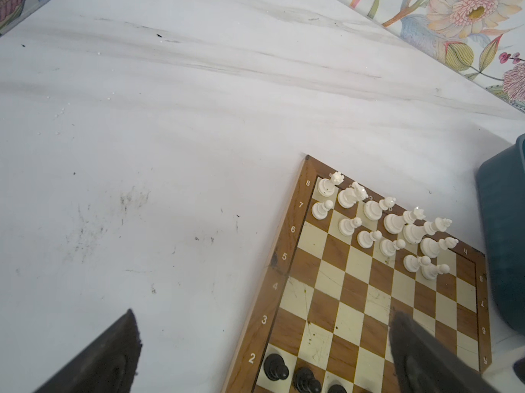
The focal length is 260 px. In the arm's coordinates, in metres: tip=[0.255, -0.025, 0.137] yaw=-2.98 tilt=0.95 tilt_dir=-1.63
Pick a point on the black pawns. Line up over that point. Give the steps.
Black pawns: at (302, 379)
Going straight down, the gripper lands at: (215, 321)
Gap right in the image ≈ 0.062 m
Gap up in the image ≈ -0.035 m
Image right, in the arm's axes = (cos(yaw), sin(yaw)) = (cos(-2.98), sin(-2.98)) = (-0.987, -0.161)
Image up, in the arm's axes = (-sin(yaw), cos(yaw)) = (0.161, -0.987)
Move = gap right * image right + gap up * image up = 0.062 * (-0.987, -0.161) + (-0.035) * (0.161, -0.987) = (-0.067, 0.025) m
Target = tip + move = (0.255, -0.025) + (-0.067, 0.025) = (0.188, 0.000) m
Length of the move = sqrt((-0.067)^2 + 0.025^2) = 0.072 m
Lined up already (within 0.02 m)? 0.072 >= 0.02, so no
